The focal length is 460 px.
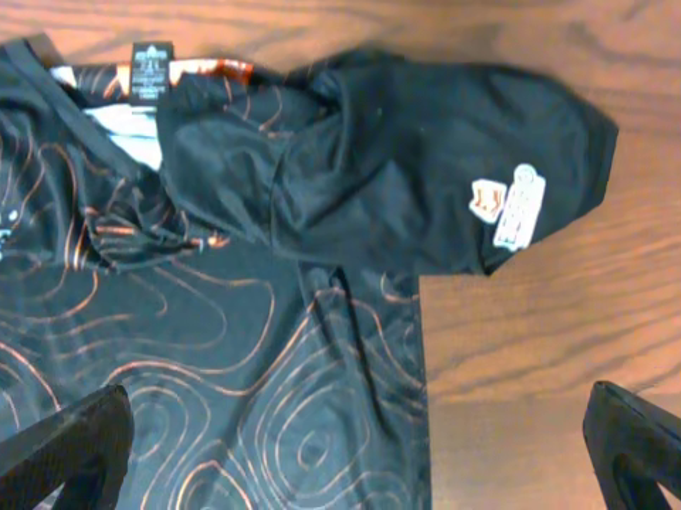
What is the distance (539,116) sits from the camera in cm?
33.8

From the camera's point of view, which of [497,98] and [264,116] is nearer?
[264,116]

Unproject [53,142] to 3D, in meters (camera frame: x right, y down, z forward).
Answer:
(-0.215, -0.084, 0.348)

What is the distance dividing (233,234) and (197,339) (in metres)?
0.084

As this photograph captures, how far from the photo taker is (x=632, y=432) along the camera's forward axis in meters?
0.078

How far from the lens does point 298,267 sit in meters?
0.347

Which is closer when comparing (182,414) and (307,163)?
(307,163)

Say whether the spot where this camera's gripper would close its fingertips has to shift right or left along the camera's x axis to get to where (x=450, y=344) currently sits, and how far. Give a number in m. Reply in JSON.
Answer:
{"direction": "right", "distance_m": 0.081}

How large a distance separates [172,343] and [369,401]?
0.511 ft

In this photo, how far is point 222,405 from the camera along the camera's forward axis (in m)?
0.352

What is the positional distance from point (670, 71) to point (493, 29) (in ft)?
0.460

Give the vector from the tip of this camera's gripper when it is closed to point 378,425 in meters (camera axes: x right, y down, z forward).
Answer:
(0.026, 0.096, 0.255)

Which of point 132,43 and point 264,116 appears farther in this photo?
point 132,43

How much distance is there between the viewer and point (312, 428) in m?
0.351

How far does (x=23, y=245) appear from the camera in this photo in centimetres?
35.0

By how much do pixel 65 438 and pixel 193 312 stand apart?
28.4 cm

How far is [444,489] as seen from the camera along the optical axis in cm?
35.0

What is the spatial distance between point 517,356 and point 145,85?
1.139ft

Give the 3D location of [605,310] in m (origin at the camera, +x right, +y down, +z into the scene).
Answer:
(0.203, 0.043, 0.345)

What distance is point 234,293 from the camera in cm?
35.0

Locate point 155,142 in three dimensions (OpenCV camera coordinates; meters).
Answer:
(-0.136, -0.083, 0.343)

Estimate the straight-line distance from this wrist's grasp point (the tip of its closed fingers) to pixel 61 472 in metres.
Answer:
0.052

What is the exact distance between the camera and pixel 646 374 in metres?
0.345

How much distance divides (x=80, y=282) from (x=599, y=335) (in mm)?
397

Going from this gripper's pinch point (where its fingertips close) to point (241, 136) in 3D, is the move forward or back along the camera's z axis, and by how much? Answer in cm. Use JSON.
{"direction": "forward", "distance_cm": 21.0}
